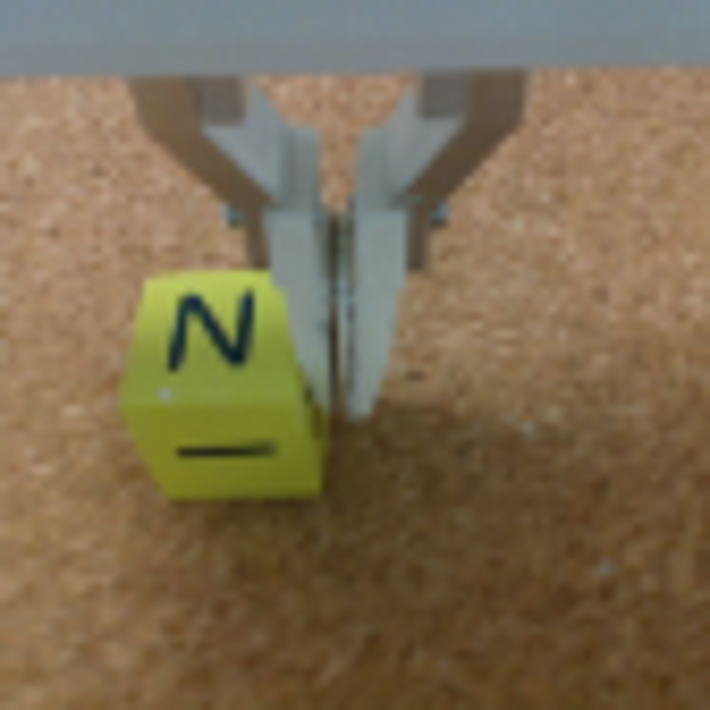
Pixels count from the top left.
dist the yellow block near (232,384) to the point at (494,621) (inches): 2.7
